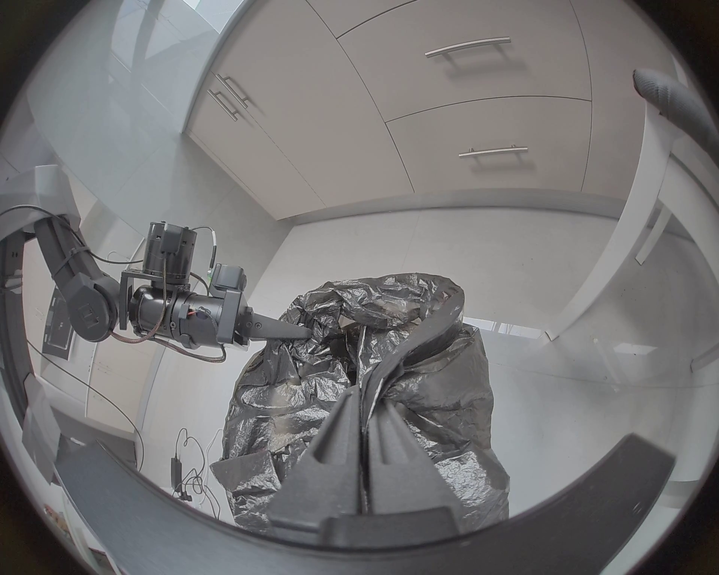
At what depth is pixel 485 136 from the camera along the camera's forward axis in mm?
301

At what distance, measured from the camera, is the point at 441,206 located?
597 mm

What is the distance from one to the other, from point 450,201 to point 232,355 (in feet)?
3.49

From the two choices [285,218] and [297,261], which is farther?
[285,218]

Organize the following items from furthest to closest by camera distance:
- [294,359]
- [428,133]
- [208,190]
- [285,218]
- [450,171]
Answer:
[285,218], [208,190], [450,171], [428,133], [294,359]

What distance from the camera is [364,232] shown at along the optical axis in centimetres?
72.9

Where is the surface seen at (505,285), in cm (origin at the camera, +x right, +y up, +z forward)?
(33.7, 0.4, 38.3)

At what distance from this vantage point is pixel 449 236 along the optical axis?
527 mm

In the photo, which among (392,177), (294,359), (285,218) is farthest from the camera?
(285,218)

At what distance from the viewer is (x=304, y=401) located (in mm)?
159

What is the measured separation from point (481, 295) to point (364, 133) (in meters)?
0.49

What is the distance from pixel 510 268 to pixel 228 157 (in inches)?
41.67

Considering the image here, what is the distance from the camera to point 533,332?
0.31 metres

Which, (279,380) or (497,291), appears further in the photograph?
(497,291)

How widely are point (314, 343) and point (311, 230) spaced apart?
2.786ft

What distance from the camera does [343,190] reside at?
24.74 inches

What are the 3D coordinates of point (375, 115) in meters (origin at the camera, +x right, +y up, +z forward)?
(0.039, 0.398, 0.358)

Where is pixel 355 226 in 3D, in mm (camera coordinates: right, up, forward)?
(-12, 249, 777)

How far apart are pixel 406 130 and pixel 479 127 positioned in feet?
0.53

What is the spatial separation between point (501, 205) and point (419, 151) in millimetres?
300

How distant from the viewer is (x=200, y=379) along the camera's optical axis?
2.617 ft

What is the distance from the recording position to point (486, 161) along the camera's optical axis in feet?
1.15

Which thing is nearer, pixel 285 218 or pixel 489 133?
pixel 489 133
